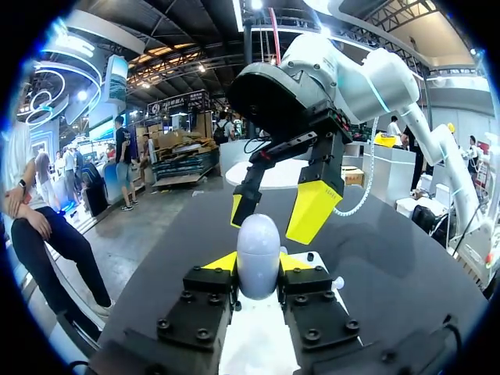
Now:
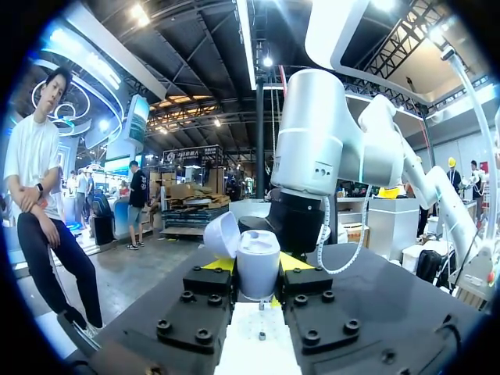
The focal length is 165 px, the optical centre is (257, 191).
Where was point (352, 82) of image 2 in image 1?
[350, 29]
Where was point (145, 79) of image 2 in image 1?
[121, 39]
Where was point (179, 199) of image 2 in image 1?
[168, 148]
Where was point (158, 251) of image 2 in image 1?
[152, 206]
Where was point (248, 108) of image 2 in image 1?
[235, 51]
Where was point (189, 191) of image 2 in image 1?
[177, 139]
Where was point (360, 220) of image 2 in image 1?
[355, 164]
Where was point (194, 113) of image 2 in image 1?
[177, 62]
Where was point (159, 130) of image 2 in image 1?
[141, 85]
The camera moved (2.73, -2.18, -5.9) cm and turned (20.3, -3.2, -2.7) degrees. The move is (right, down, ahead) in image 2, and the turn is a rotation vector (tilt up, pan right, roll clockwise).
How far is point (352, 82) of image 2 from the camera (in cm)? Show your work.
In image 1: (350, 29)
Lens distortion: too large to triangulate
Depth ~ 276.5 cm
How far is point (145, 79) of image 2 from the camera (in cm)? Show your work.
In image 1: (121, 39)
Lens distortion: too large to triangulate
Depth ~ 225.5 cm
